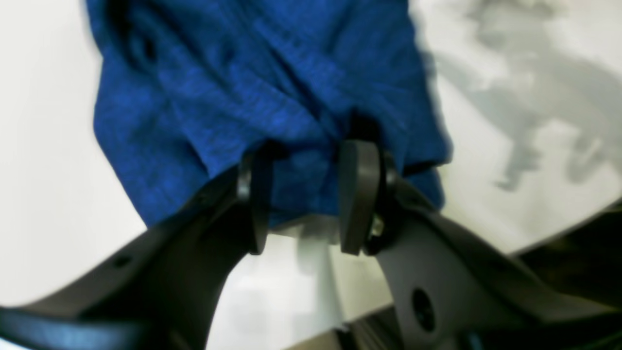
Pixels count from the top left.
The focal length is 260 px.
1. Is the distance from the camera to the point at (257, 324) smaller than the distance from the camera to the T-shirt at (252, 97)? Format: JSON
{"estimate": false}
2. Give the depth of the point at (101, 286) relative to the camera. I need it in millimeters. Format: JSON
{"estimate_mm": 50}
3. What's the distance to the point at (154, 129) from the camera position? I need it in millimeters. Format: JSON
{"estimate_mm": 127}
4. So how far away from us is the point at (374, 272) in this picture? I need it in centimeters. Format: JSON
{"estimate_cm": 15.7}
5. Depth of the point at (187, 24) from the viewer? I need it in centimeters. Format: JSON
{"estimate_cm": 12.7}
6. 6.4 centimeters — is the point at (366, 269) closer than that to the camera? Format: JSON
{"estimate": false}
